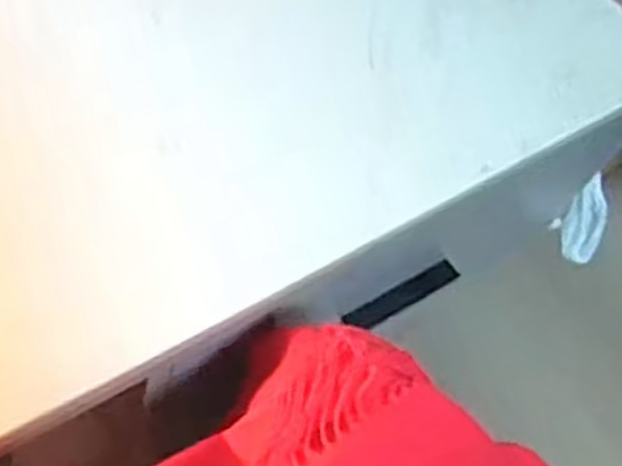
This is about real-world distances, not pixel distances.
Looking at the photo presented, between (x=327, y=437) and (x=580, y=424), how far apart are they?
68.2 centimetres

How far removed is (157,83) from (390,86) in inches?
7.44

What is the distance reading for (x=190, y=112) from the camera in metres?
0.68

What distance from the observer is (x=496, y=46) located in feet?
2.21

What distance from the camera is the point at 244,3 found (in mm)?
717

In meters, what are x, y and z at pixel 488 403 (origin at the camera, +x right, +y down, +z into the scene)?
(0.197, 0.195, 1.087)

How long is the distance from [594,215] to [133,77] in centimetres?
53.7

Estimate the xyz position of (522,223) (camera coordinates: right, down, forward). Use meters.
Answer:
(0.233, -0.018, 1.038)

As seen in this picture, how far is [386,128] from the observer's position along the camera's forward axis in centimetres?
63.5

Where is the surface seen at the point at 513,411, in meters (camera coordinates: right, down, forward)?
(0.224, 0.201, 1.082)

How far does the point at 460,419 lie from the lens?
1.662 ft

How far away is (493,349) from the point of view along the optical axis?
1.08 metres

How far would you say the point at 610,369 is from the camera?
1.06 m

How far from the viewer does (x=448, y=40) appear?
676 mm

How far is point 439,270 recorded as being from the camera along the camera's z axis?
77.0cm
